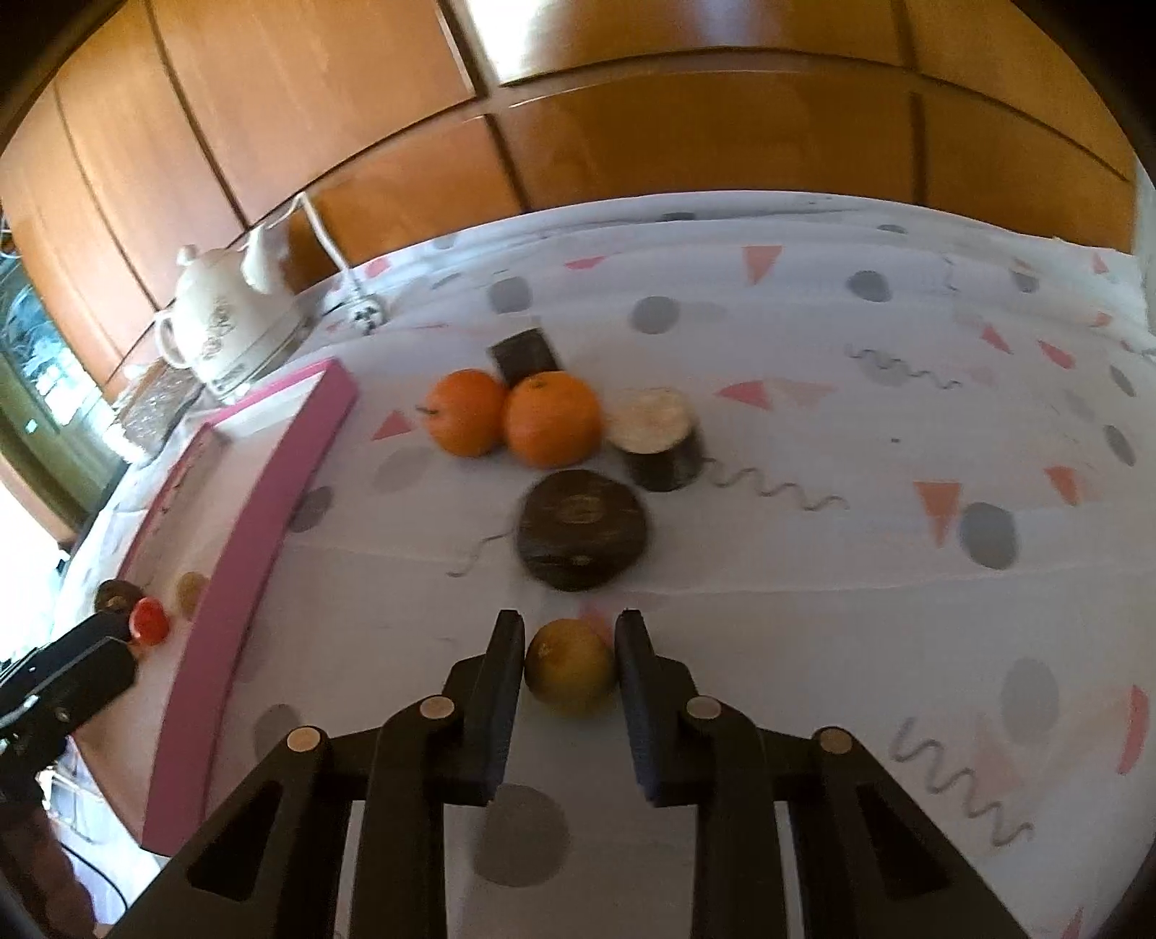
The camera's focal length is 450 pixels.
Does the dark disc-shaped fruit at pixel 584,529 measure over 3 cm across? (Y/N) Y
How should the dark disc-shaped fruit at pixel 584,529 be displaced, using the camera's left/right, up/down and forward/back directions, so that it sits where the yellow-brown fruit at pixel 569,667 is? (in cm) left: 0.4, down: 3.0, back: 3.4
